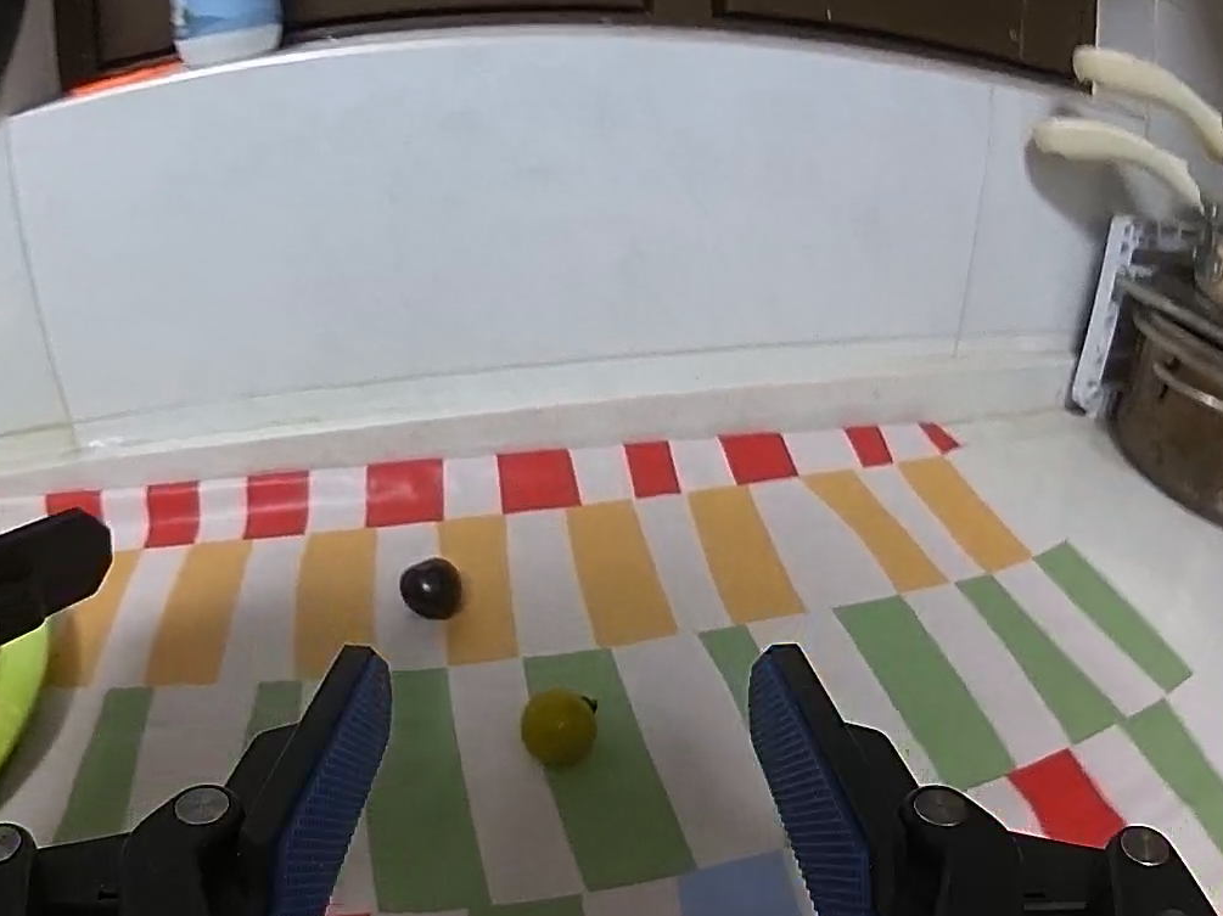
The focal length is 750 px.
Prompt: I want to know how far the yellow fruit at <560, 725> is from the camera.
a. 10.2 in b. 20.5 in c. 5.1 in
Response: a.

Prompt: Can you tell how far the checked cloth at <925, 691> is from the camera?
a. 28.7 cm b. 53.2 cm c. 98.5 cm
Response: a.

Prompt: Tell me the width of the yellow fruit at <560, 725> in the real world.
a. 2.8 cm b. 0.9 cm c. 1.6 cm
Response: a.

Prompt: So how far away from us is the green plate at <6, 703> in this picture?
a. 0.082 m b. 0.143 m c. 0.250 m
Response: c.

